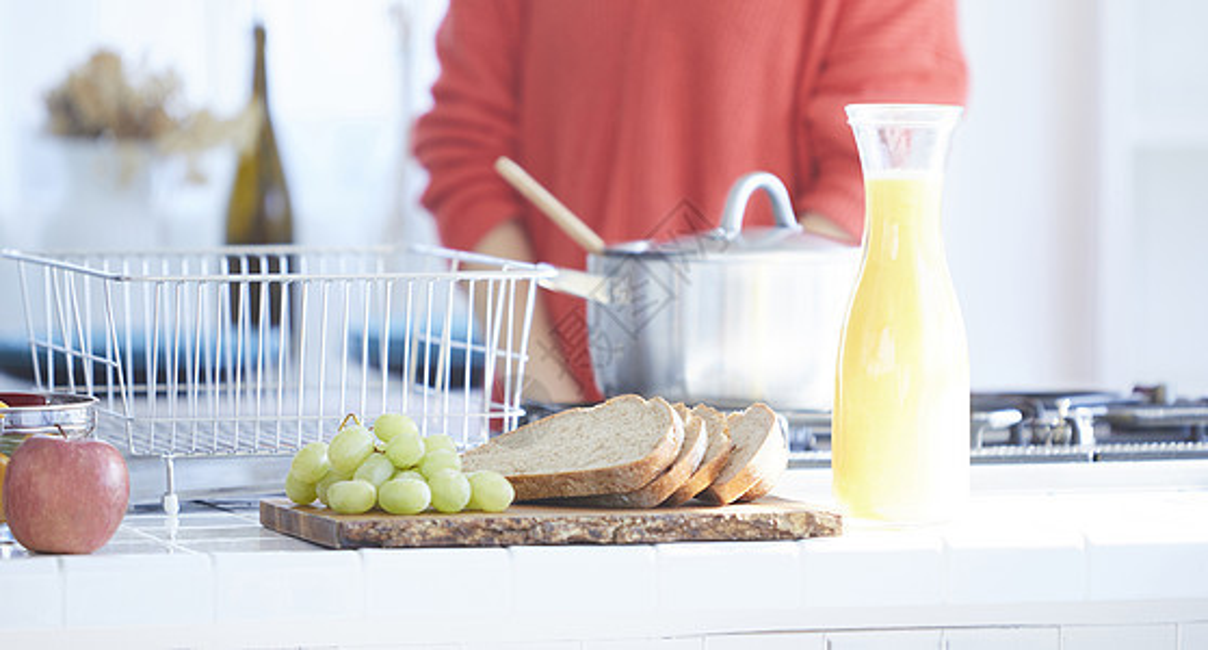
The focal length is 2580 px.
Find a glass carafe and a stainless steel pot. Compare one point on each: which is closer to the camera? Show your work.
Glass carafe: pixel (901, 330), depth ≈ 145.3 cm
Stainless steel pot: pixel (721, 310), depth ≈ 170.2 cm
Depths: 145.3 < 170.2
Answer: glass carafe
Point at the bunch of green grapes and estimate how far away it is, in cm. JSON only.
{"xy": [390, 473], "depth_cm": 142.0}
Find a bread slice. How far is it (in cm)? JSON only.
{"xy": [585, 449], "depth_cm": 147.7}
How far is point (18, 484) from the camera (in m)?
1.350
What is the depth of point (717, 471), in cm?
145.7
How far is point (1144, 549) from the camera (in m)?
1.418
